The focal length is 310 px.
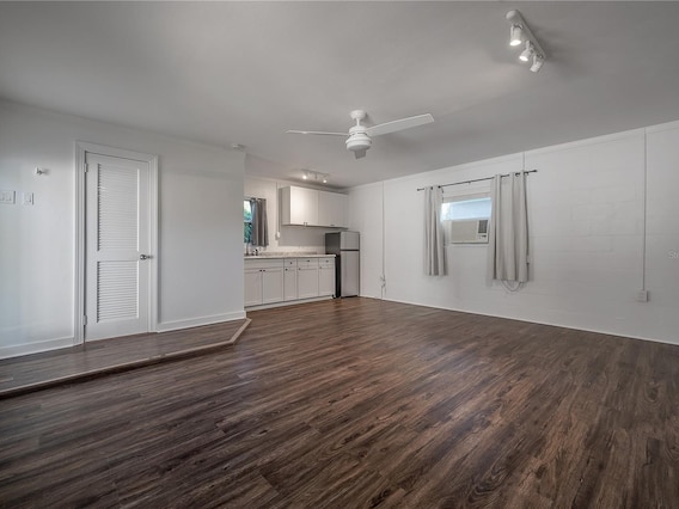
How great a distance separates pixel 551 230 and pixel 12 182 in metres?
6.34

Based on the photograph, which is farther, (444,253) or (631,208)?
(444,253)

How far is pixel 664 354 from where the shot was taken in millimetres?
3283

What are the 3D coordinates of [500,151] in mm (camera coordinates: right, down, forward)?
(2336, -1510, 4616)

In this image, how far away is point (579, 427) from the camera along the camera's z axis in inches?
76.0

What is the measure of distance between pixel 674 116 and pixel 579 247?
1.65 meters

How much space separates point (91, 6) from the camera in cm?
174

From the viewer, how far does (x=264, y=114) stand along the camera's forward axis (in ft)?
10.4

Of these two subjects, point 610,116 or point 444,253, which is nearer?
point 610,116

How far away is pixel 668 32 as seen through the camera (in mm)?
2099

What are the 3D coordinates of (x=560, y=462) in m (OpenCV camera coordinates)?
(1.11, 1.05, 1.61)

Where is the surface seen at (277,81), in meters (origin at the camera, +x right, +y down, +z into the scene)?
(-0.52, -1.44, 2.57)

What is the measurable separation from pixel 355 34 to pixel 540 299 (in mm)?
4302

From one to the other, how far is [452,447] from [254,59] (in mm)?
2838

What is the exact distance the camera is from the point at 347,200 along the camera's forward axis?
284 inches

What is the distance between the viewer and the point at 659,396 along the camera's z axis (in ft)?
7.70

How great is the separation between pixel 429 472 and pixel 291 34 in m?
2.65

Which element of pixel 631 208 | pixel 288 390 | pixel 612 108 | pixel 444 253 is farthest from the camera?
pixel 444 253

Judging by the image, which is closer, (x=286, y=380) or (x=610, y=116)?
(x=286, y=380)

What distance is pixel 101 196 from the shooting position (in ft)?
11.1

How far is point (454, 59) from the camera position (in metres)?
2.33

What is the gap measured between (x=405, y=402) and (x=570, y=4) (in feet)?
8.68

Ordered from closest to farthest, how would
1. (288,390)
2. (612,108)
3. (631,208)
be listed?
(288,390)
(612,108)
(631,208)
